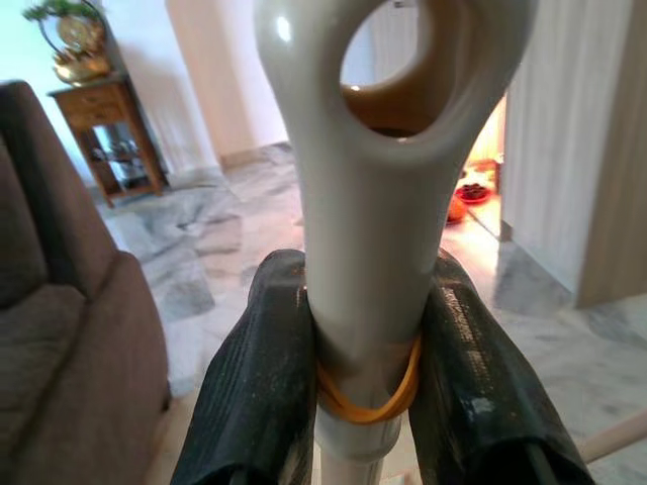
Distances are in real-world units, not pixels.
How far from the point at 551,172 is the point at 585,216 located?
16.3 cm

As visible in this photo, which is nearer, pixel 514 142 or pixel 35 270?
pixel 35 270

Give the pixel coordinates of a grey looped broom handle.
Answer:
[390, 192]

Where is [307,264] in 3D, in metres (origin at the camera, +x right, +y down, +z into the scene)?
(-0.003, 0.004, 0.067)

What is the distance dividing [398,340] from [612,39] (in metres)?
1.001

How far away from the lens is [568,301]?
116.5 centimetres

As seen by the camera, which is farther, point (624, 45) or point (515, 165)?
point (515, 165)

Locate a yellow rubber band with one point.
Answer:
(367, 413)

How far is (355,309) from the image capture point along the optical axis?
6.5cm

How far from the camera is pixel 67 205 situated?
788 mm

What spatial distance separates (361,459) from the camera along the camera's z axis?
0.095 metres

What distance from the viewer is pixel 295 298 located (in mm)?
70

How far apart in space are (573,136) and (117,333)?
1.095 meters

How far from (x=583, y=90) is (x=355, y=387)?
1067 mm

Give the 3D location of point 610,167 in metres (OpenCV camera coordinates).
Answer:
(0.620, -0.160, 0.907)

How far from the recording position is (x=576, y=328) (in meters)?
1.080

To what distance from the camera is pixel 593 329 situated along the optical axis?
3.499ft

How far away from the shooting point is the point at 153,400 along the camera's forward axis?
88.9cm

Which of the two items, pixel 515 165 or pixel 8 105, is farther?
pixel 515 165
